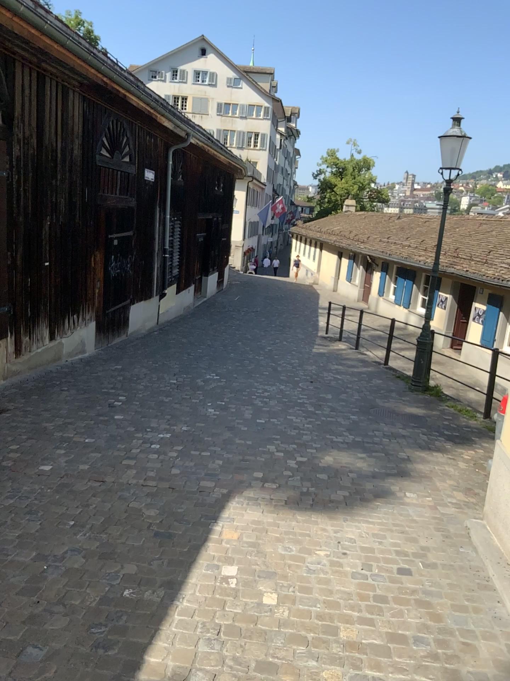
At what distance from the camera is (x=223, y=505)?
12.7 ft

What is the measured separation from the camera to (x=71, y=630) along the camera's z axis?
96.0 inches

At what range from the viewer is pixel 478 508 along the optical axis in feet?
13.9

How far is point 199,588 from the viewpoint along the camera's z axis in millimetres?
2826

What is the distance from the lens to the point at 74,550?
312cm

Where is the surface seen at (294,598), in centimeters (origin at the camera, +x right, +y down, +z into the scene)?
(19, 127, 278)

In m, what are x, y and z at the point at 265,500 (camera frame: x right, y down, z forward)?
(0.07, 1.14, 4.02)

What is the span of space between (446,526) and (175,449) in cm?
232

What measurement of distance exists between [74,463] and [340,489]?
209 cm

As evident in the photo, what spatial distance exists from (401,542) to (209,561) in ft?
3.95

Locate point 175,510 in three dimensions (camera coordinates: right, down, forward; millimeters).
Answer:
(-531, 1130, 3734)

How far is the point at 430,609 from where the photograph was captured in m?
2.76

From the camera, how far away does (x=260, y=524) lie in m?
3.61

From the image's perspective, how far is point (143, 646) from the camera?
2371 mm

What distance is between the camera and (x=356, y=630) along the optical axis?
8.37 ft
